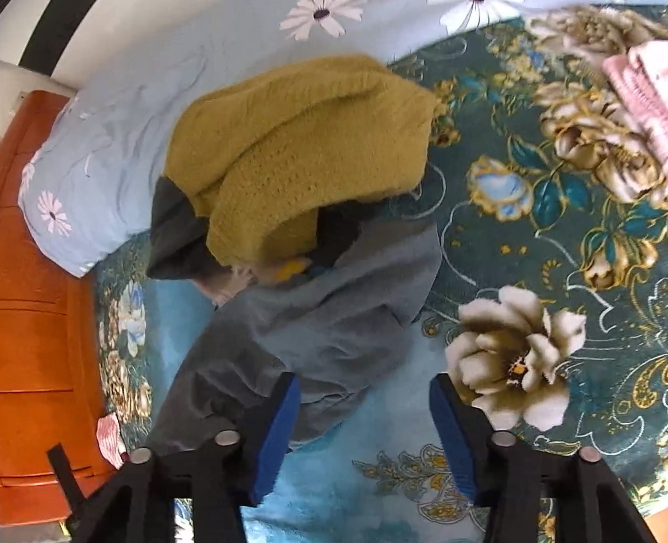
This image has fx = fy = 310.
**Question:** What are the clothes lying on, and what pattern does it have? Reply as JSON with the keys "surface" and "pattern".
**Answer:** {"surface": "bed", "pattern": "floral"}

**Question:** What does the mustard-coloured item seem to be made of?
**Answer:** It seems to be made of a soft knitted fabric.

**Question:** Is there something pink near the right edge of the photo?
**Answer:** Yes, a pink fabric item.

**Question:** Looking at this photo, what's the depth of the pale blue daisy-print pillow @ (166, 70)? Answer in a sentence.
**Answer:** It's roughly 49.4 centimeters from the lens.

